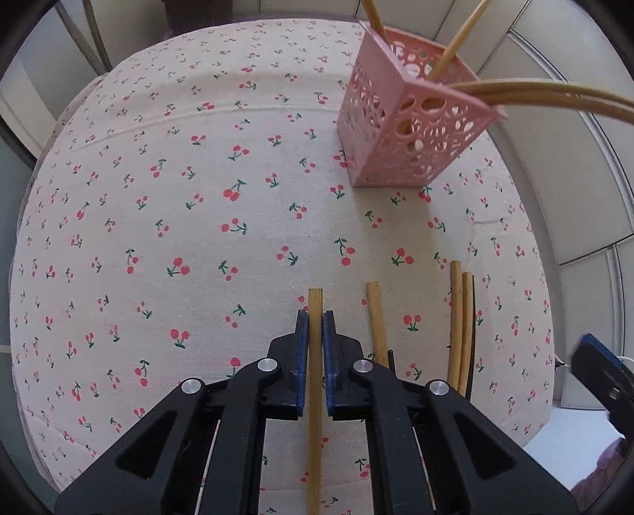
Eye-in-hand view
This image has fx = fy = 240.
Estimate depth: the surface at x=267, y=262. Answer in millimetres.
151 millimetres
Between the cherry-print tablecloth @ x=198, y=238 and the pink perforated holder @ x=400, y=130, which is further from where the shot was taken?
the cherry-print tablecloth
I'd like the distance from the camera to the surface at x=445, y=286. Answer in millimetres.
164 millimetres
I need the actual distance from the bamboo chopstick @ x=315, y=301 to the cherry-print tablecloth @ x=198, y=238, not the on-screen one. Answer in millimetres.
87 millimetres
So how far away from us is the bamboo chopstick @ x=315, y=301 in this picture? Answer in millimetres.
136 millimetres
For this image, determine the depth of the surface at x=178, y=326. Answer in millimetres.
132 millimetres
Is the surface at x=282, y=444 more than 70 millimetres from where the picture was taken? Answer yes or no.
yes
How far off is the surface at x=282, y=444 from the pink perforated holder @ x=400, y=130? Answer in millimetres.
199 millimetres
